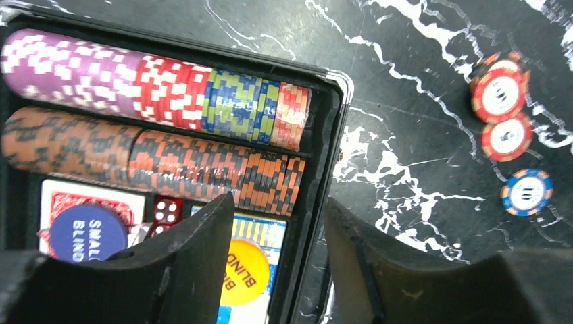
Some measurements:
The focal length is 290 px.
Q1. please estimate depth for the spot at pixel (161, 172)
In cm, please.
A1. 17cm or so.

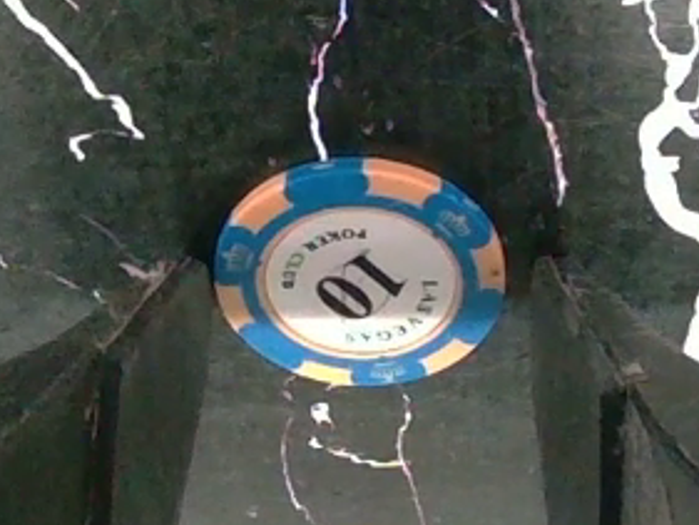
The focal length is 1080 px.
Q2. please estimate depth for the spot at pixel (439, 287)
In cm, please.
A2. 15cm or so.

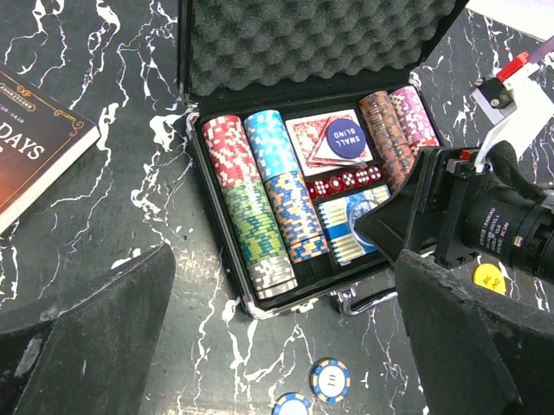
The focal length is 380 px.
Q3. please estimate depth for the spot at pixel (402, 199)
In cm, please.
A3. 31cm or so.

